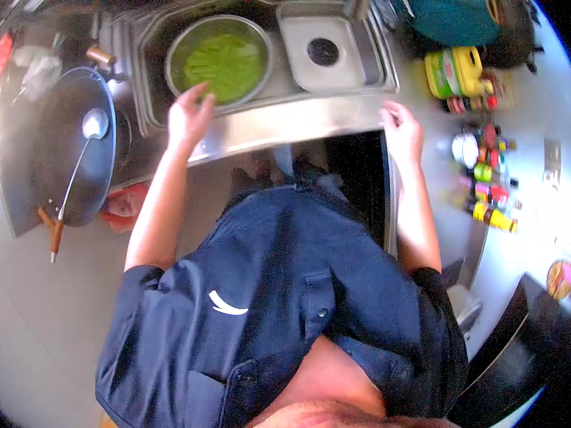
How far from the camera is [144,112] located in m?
0.462

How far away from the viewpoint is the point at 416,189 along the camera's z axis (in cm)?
37.0

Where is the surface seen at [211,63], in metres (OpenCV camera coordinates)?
(-0.243, -0.517, 0.589)

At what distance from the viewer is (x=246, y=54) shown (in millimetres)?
589

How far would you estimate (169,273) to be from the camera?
0.212 m

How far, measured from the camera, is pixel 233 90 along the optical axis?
62.5 centimetres

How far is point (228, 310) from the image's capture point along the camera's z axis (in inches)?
6.97

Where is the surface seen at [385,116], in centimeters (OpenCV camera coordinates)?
(20.6, -19.0, 37.6)

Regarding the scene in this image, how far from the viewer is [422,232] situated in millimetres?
362

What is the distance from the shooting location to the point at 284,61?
560mm

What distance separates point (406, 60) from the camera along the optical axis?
1.536 feet
